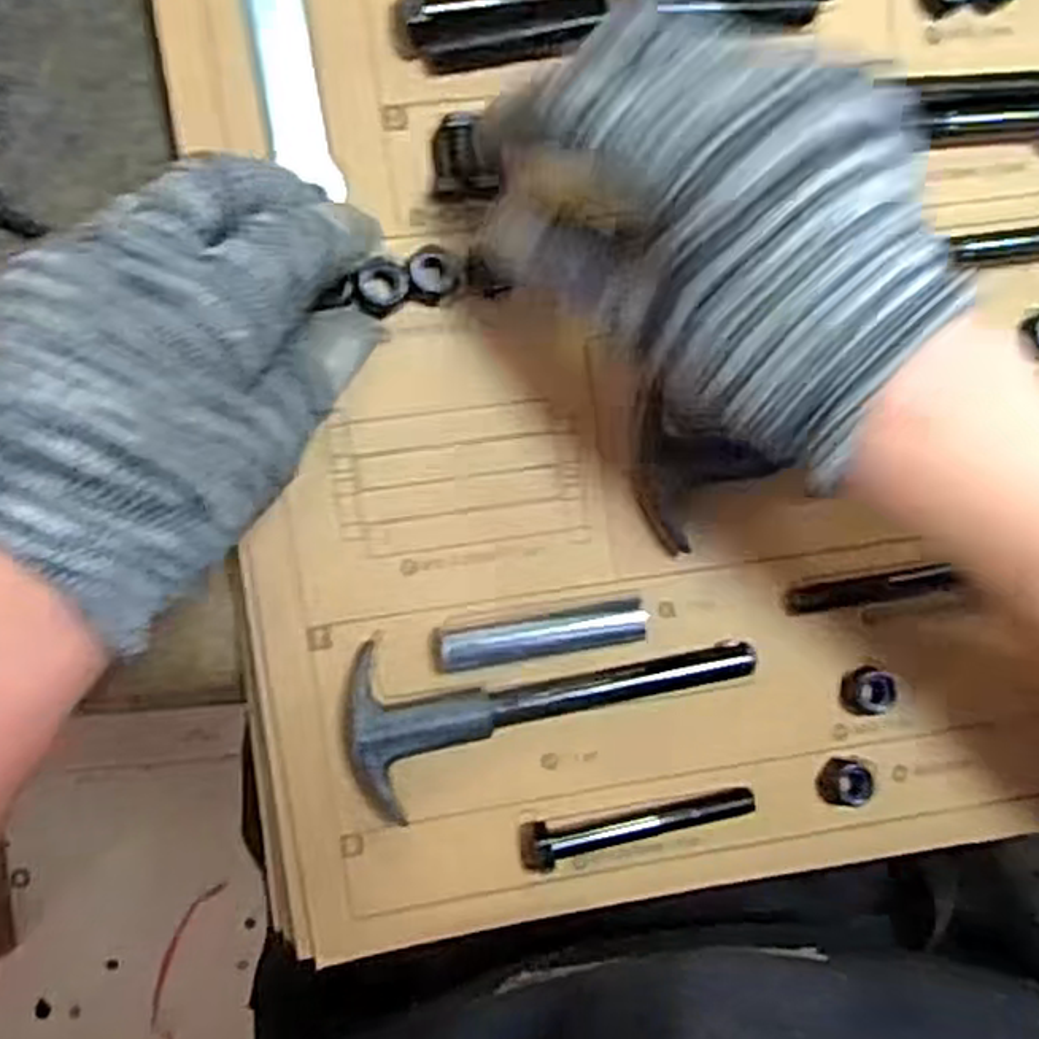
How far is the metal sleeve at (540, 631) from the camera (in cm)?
33.8
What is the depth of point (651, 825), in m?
0.338
